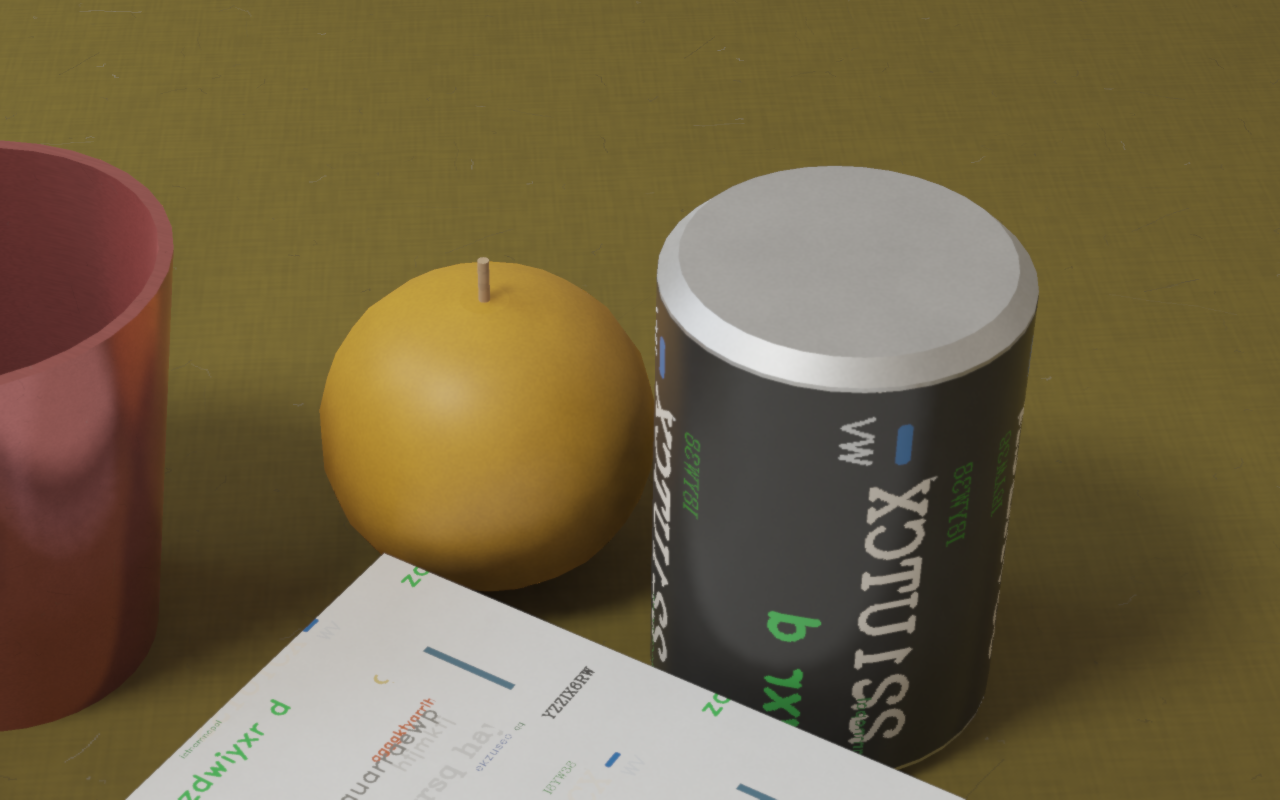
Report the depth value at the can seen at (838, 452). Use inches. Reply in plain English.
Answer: That's 18.1 inches.
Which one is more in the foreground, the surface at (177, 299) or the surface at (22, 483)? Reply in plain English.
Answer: Going with the surface at (22, 483).
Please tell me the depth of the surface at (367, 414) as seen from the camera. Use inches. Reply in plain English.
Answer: Close to 20.8 inches.
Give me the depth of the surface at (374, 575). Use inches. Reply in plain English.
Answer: I'd say 20.7 inches.
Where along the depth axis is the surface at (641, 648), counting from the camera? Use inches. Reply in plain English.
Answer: The camera is 21.6 inches from the surface at (641, 648).
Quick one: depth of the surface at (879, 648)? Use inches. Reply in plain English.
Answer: Looks like 19.3 inches.
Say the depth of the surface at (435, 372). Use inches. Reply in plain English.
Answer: The camera is 20.6 inches from the surface at (435, 372).
